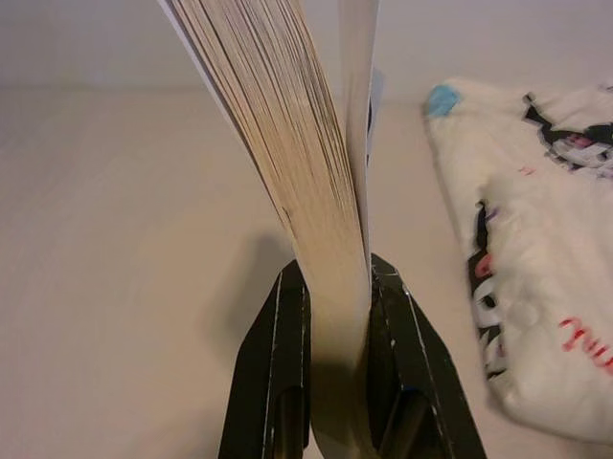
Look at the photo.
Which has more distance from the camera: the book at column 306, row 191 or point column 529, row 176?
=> point column 529, row 176
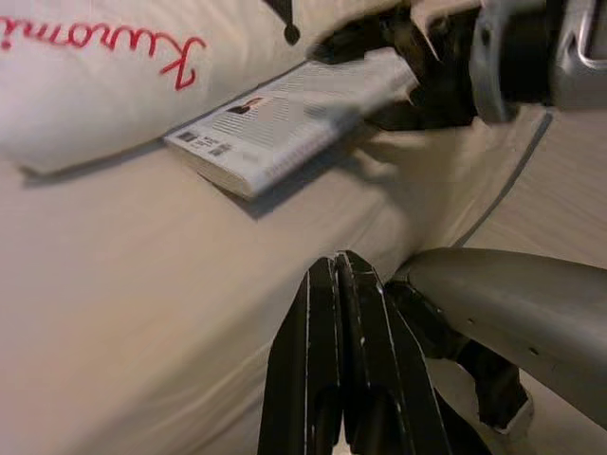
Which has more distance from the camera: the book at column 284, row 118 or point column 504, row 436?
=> point column 504, row 436
